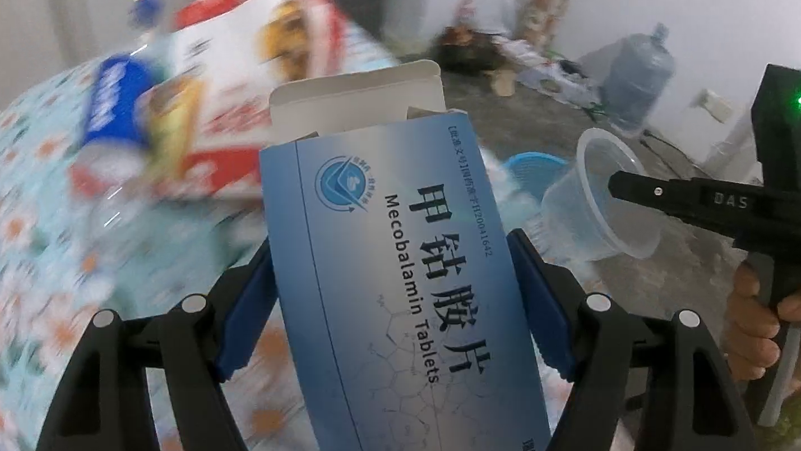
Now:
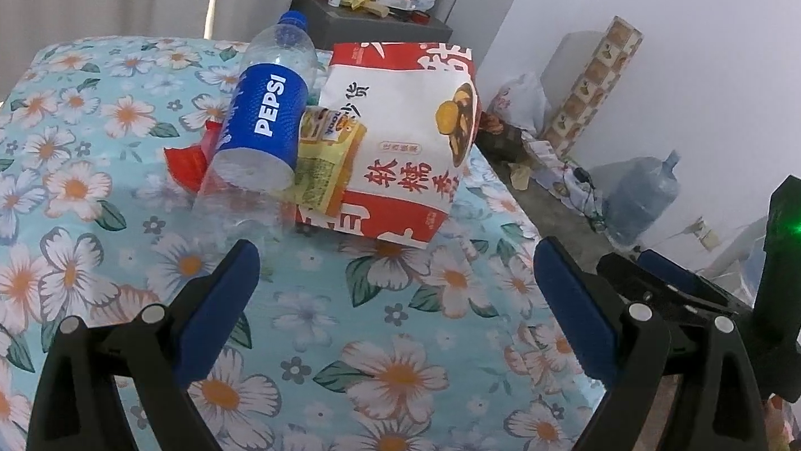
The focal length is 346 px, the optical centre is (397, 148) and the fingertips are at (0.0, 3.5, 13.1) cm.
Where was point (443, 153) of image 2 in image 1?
[270, 79]
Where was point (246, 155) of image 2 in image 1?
[99, 145]
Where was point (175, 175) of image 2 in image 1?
[77, 187]
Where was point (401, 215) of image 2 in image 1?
[240, 160]
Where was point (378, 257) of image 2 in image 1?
[245, 212]
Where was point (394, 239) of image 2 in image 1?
[237, 188]
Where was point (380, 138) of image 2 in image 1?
[217, 88]
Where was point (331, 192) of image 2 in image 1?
[178, 157]
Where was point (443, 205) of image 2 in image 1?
[271, 136]
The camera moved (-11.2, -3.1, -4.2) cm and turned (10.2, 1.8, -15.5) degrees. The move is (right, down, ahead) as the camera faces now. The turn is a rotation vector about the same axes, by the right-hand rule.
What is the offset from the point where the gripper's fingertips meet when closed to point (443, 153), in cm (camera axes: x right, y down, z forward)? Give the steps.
Same point in image 1: (270, 79)
Lens distortion: small
Corrected for the turn = (270, 79) rotated by (-10.2, -1.8, 15.5) degrees = (276, 108)
Disparity in x = 276 - 443 = -167 px
Pixels from centre = 276 - 397 = -121 px
Depth = (focal length · move right - pixels from centre · move ahead) / disparity = (346 · (-11.2) - (-121) · (-4.2)) / (-167) = (-3875.2 - 508.2) / (-167) = -4383.4 / (-167) = 26.2 cm
Right of the camera = (x - centre x) · depth / focal length = (443 - 397) · 26.2 / 346 = 3.5 cm
Down from the camera = (y - centre y) · depth / focal length = (153 - 148) · 26.2 / 346 = 0.4 cm
Offset = (right, down, depth) - fingertips = (3.5, 0.4, 26.2) - (0.0, 3.5, 13.1) = (3.5, -3.1, 13.1) cm
Would closing now pinch that exact spot? no
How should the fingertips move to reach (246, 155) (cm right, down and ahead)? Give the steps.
Same point in image 1: (99, 145)
Lens distortion: too large to triangulate
Depth ≈ 20.7 cm
Right of the camera ≈ -9.7 cm
Down from the camera ≈ 0.4 cm
Offset = (right, down, depth) - fingertips = (-9.7, 0.4, 20.7) - (0.0, 3.5, 13.1) = (-9.7, -3.1, 7.6) cm
Would closing now pinch that exact spot? no
